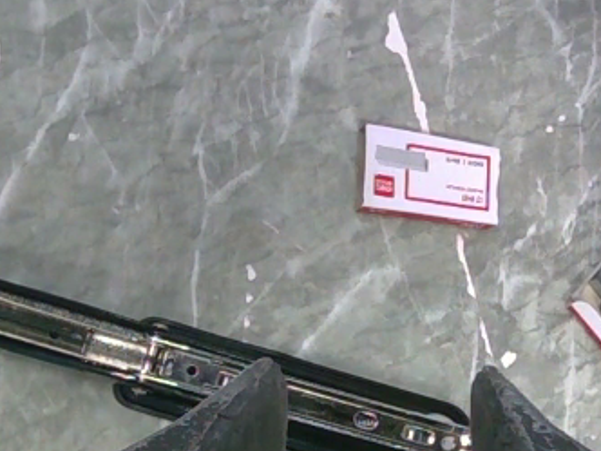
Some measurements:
Is the point at [124, 368] at a shallower depth than the point at [333, 176]? (Y/N)

Y.

If I'm looking through this camera, how far away is the point at [408, 104]? Reply in plain English.

In this image, the depth of the point at [408, 104] is roughly 377 millimetres.

distance from camera to the point at [346, 203]? Reply in plain English.

The z-distance from the camera to the point at [346, 203] is 358 millimetres.

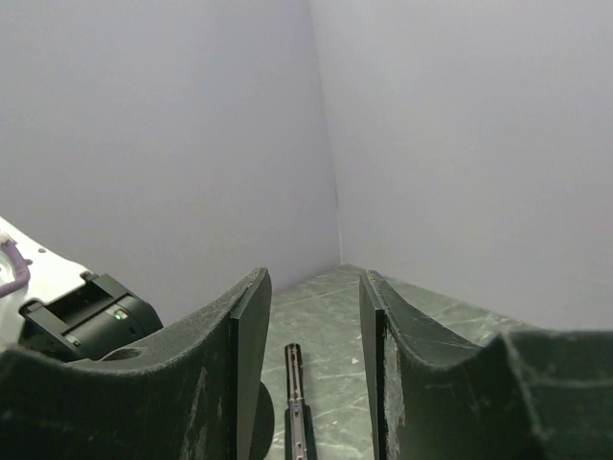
Is the point at [89, 353] at a shallower depth than the point at [244, 93]? (Y/N)

Y.

If I'm looking through this camera, how far away is the point at [355, 85]? Reply in plain English.

In this image, the depth of the point at [355, 85] is roughly 880 millimetres.

distance from camera to the point at [453, 171]? Reply in plain English.

The z-distance from the camera to the point at [453, 171] is 740 millimetres.

